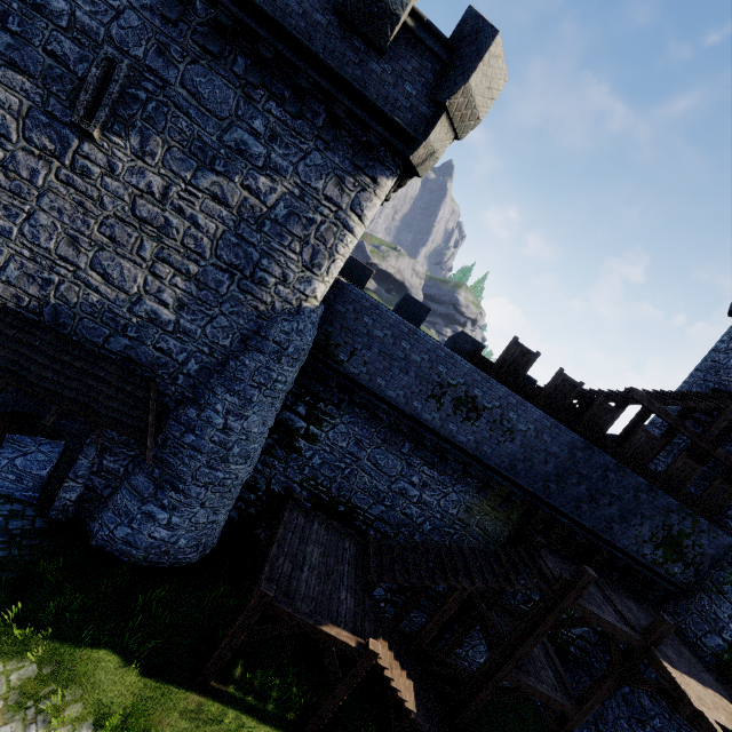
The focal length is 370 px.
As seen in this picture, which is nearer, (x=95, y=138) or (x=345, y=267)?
(x=95, y=138)

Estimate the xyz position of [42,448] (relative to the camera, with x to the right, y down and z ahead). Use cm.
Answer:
(-1118, 287, 1266)

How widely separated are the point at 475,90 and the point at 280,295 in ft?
22.7

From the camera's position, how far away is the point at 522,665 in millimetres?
11891

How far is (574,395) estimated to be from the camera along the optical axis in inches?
532

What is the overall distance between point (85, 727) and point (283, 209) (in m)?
12.2

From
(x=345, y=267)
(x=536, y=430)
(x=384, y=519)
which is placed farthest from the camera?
(x=345, y=267)

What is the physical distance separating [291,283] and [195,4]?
6315mm

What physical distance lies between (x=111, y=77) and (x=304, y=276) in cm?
599

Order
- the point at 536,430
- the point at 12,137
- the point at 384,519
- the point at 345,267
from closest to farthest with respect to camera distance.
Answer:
the point at 12,137
the point at 536,430
the point at 384,519
the point at 345,267

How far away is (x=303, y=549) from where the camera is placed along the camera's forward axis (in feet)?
34.7

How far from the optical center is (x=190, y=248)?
9523 mm

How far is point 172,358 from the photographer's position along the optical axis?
33.7ft

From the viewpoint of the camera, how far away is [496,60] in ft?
28.3

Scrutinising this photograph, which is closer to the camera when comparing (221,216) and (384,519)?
(221,216)

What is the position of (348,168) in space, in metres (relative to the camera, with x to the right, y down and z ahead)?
(-0.46, -5.13, 9.52)

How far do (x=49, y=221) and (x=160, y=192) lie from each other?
273cm

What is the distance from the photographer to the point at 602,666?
47.0 ft

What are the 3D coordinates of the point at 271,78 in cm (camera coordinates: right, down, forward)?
(-225, -685, 871)

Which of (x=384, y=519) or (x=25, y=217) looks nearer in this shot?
(x=25, y=217)

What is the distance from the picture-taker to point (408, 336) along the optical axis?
12156 millimetres

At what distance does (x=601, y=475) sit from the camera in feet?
43.1

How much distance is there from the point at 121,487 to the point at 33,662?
13.5ft
